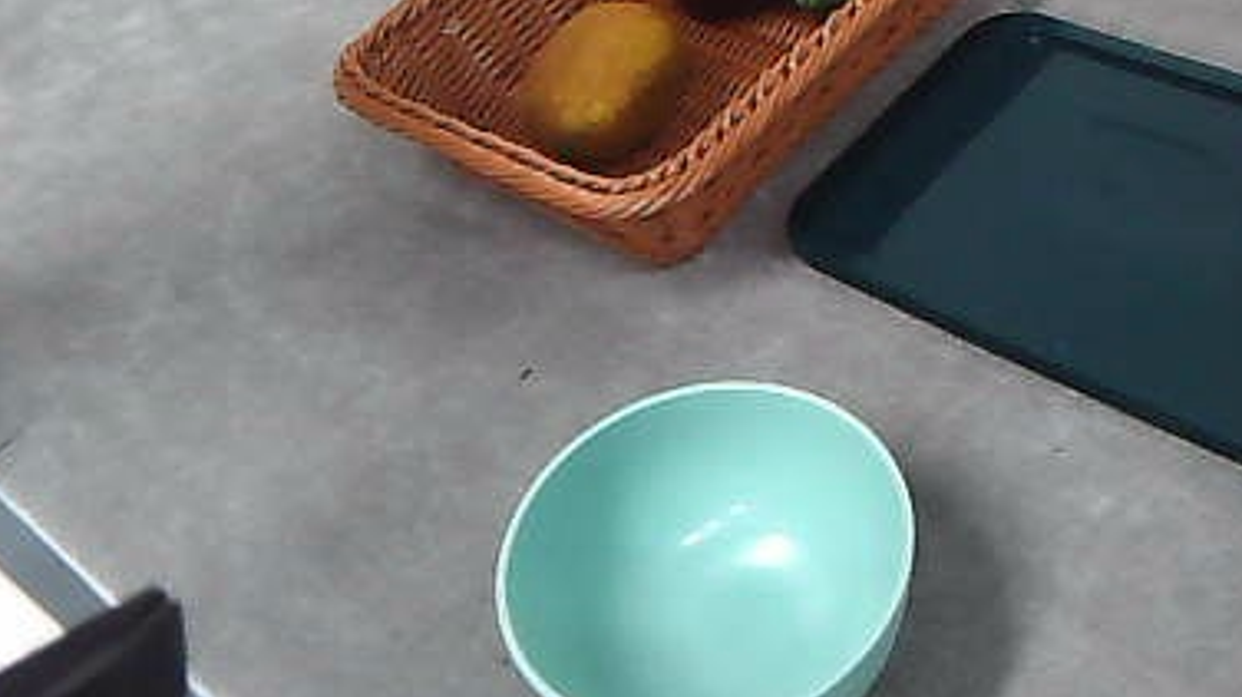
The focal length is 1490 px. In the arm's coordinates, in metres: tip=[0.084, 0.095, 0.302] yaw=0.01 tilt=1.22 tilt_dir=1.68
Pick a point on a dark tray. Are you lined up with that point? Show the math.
Dark tray: pixel (1223, 265)
Spot straight below the gripper: below the picture
Error right in the picture ≈ 0.109 m
Error up in the picture ≈ 0.317 m
Picture right, in the arm's axes = (cos(yaw), sin(yaw)) = (cos(0.01), sin(0.01)) = (1.000, 0.010)
Picture up, in the arm's axes = (-sin(yaw), cos(yaw)) = (-0.010, 1.000)
Move = error right * picture right + error up * picture up = 0.109 * (1.000, 0.010) + 0.317 * (-0.010, 1.000) = (0.106, 0.318) m
New position = tip + move = (0.084, 0.095) + (0.106, 0.318) = (0.190, 0.413) m
Distance to move = sqrt(0.106^2 + 0.318^2) = 0.335 m
Lined up (within 0.02 m)? 0.335 >= 0.02, so no
